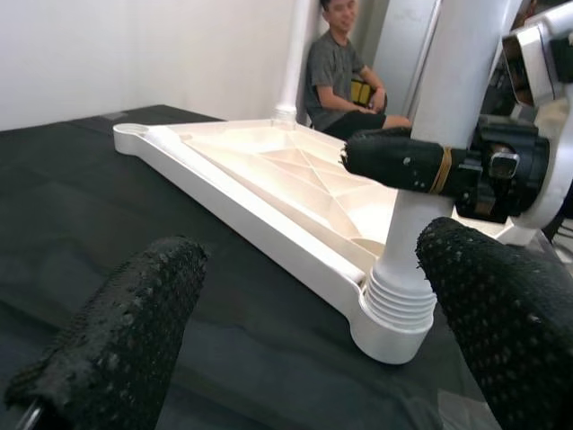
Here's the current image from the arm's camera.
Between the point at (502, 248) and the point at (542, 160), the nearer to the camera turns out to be the point at (502, 248).
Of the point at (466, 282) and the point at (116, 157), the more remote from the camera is the point at (116, 157).
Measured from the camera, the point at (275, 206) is 435 mm away.
